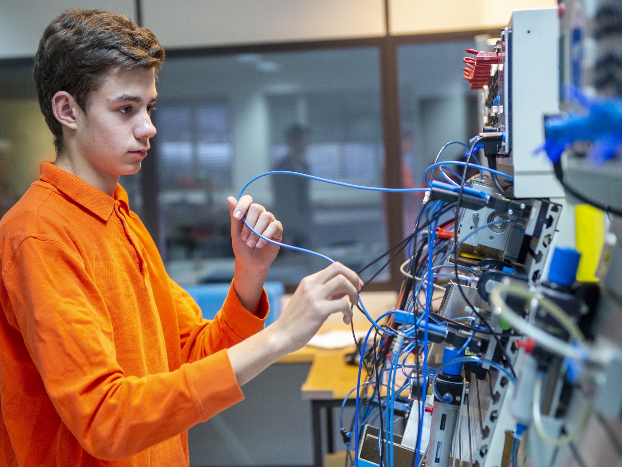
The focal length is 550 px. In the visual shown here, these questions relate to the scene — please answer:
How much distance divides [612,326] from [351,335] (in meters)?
2.18

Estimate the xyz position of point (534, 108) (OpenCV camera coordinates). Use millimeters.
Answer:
(350, -195, 860)

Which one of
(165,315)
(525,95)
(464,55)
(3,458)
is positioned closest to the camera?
(525,95)

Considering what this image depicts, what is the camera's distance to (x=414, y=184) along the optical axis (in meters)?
3.44

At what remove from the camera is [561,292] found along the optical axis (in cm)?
66

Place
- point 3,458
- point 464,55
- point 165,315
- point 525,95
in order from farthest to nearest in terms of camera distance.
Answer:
point 464,55, point 165,315, point 3,458, point 525,95

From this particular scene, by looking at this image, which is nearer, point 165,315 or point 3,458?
point 3,458

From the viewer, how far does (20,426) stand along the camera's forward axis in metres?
0.97

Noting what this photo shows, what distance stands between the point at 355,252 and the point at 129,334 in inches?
107

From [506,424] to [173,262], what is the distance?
10.4 feet

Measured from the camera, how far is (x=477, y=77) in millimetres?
1246

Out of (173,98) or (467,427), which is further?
(173,98)

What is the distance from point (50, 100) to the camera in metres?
1.11

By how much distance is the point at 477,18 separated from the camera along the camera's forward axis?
3155 mm

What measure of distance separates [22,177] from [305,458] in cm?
254

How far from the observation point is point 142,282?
45.0 inches

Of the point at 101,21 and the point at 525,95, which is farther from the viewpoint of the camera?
the point at 101,21

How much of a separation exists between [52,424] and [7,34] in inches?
124

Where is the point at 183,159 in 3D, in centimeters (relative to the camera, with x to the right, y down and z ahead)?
(-87, -50, 374)

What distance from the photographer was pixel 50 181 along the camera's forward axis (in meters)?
1.07

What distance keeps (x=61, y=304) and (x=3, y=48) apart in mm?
3143

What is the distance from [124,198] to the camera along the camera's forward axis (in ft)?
4.12

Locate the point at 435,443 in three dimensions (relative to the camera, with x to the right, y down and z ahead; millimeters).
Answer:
(232, 390, 1023)
